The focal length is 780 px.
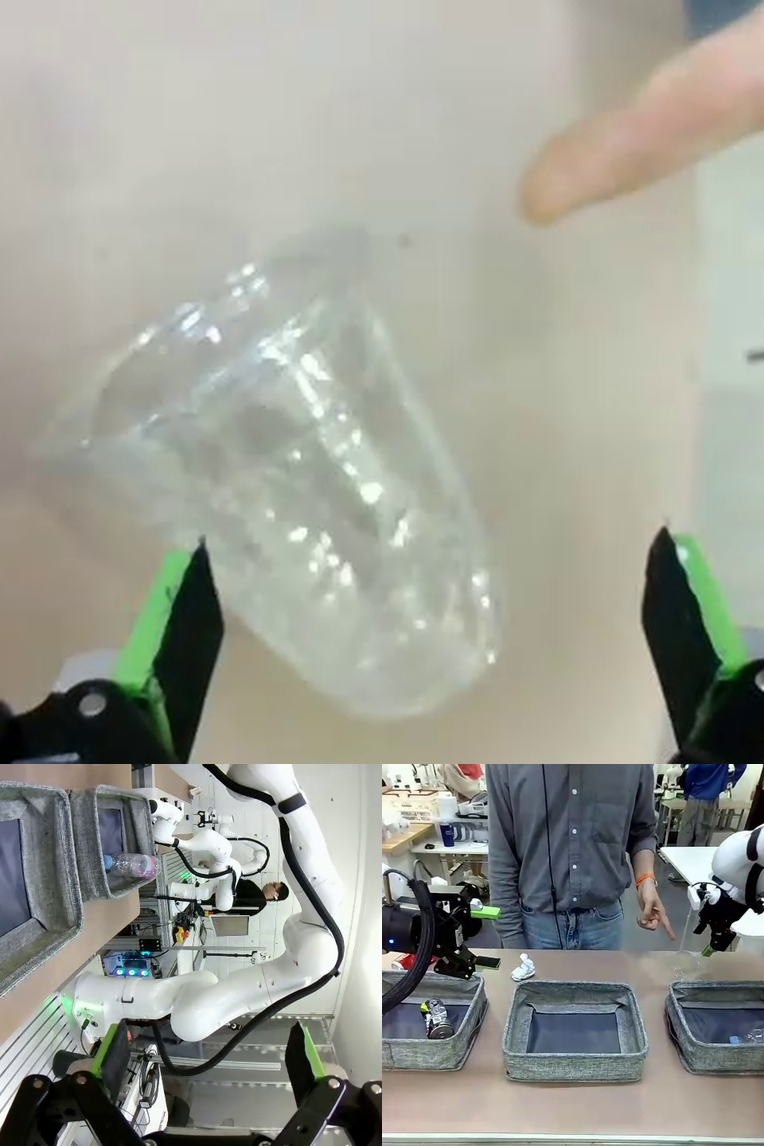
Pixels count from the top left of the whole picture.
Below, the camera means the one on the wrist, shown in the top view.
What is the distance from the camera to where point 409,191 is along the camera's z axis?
21.6 centimetres

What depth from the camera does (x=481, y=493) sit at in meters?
0.231

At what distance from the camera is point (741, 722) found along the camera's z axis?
8.3cm

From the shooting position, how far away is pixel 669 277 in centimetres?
23.1

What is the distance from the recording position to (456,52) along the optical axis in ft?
0.697

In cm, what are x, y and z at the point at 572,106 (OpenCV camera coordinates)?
(5.7, -8.2, 21.9)

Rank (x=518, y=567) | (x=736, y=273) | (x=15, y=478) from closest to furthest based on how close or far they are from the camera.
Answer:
(x=15, y=478) < (x=518, y=567) < (x=736, y=273)

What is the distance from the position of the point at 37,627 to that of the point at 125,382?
3.29 inches

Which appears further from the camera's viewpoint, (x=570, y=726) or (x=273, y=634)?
(x=570, y=726)

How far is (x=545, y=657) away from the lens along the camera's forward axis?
0.243m

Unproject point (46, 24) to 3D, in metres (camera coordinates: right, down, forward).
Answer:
(-0.096, -0.102, 0.194)

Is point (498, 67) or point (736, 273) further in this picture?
point (736, 273)

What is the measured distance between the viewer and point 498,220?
22.1cm

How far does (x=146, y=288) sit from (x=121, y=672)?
0.131 meters

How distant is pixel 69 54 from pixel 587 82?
0.152m

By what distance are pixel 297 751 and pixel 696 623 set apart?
17.0cm

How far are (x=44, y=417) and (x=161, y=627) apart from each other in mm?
120

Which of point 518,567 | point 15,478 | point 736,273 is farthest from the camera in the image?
point 736,273

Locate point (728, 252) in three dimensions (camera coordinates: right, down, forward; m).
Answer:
(0.559, -0.205, 1.168)

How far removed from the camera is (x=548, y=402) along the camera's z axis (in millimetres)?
230

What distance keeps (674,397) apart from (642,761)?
0.137 metres

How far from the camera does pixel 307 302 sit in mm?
216

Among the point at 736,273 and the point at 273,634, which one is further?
the point at 736,273
